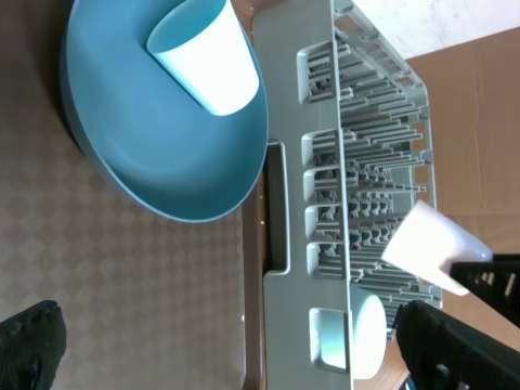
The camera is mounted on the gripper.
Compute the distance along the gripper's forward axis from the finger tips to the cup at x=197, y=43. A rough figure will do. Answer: Approx. 22 cm.
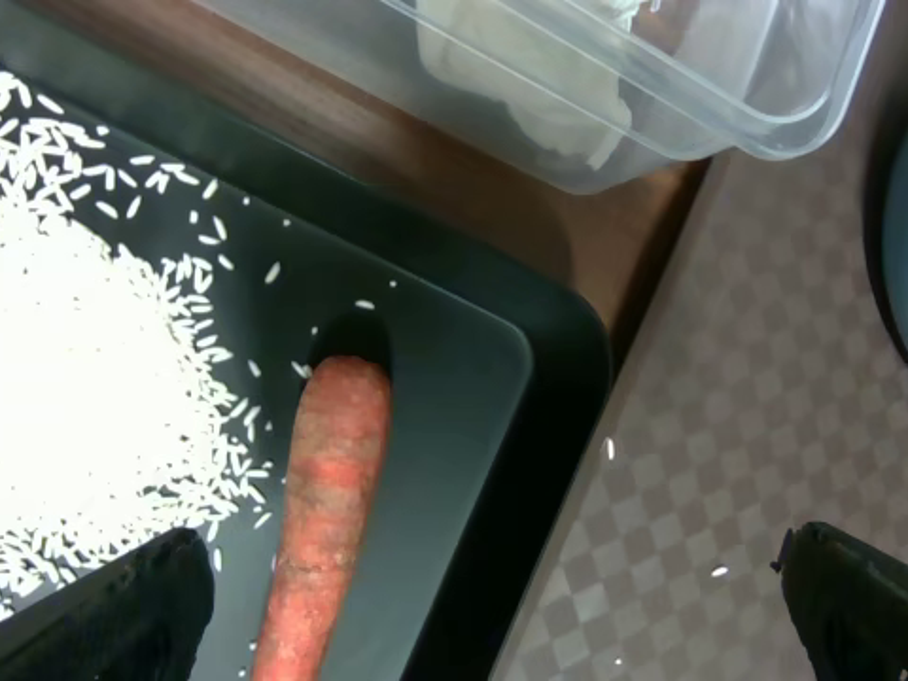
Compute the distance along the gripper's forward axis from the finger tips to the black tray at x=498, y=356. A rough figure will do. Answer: Approx. 12 cm.
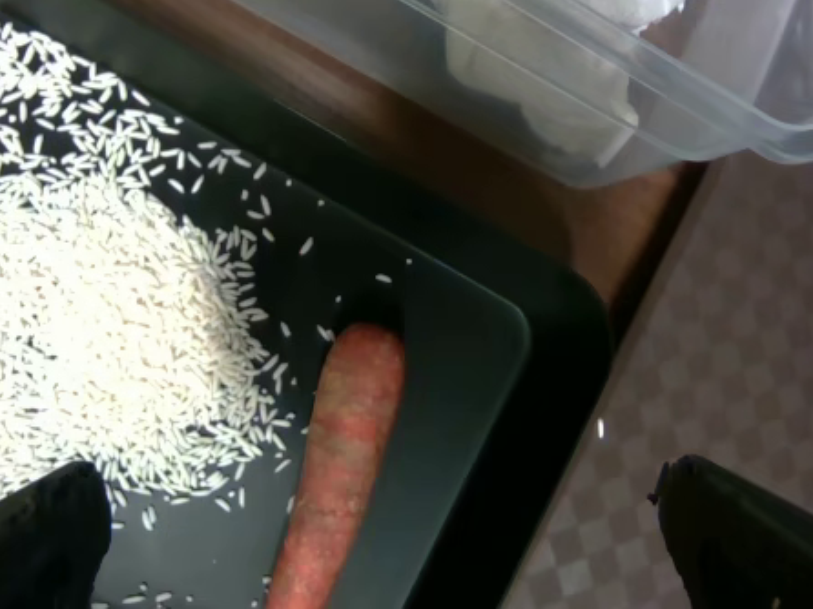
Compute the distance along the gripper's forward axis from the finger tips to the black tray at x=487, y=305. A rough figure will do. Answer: Approx. 13 cm.
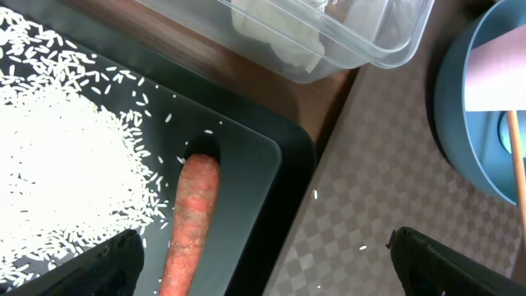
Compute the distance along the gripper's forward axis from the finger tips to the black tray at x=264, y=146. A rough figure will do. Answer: Approx. 12 cm.
